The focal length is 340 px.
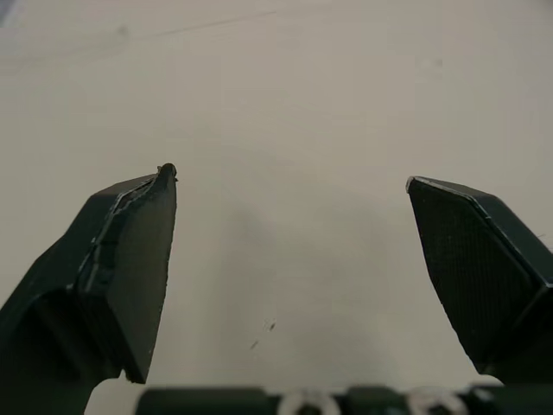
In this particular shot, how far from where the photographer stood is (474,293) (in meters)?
0.069

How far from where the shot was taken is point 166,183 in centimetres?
8.8

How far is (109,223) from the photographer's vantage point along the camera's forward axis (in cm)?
6.2

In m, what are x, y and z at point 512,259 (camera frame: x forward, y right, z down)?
(0.059, 0.041, 0.009)

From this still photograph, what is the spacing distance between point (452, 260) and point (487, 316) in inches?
0.57

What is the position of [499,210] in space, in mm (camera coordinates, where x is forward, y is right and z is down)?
(67, 44, 1)

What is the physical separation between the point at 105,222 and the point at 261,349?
0.219ft

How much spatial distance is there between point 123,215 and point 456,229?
0.227ft

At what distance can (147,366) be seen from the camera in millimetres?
70

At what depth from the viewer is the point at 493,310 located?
0.064 metres

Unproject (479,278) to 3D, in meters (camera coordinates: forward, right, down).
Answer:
(0.067, 0.041, 0.014)

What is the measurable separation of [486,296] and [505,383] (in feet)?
0.054

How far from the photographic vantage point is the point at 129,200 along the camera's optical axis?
0.069 metres

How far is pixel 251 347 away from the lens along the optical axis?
0.107m

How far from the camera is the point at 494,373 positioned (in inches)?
2.61

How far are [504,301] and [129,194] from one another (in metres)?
0.076

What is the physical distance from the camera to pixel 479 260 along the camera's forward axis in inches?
2.63
